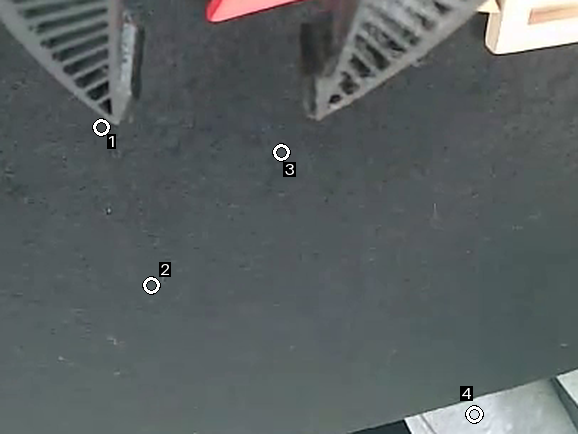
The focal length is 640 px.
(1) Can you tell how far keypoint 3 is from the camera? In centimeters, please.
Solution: 23 centimetres.
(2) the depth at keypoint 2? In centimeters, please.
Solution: Keypoint 2 sits about 26 centimetres away.
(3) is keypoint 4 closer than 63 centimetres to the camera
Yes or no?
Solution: Yes
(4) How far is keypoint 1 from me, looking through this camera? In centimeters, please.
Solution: It's about 21 centimetres away.
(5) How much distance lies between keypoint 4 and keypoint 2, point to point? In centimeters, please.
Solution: roughly 31 centimetres
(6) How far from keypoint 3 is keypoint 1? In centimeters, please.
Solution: It's about 6 centimetres.
